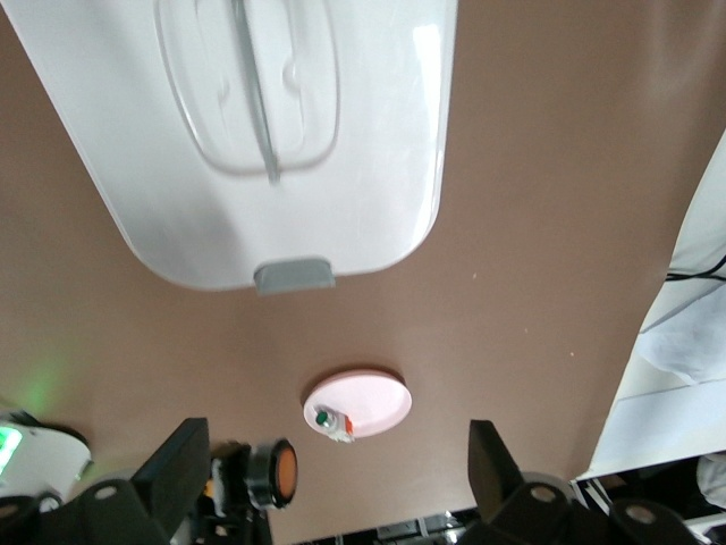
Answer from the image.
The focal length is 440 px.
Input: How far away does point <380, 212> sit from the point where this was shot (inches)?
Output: 13
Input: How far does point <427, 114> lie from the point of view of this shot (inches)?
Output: 11
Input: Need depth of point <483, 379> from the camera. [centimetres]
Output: 77
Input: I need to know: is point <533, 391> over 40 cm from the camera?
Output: Yes
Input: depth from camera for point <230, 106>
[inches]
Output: 10
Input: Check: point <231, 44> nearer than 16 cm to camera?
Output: No
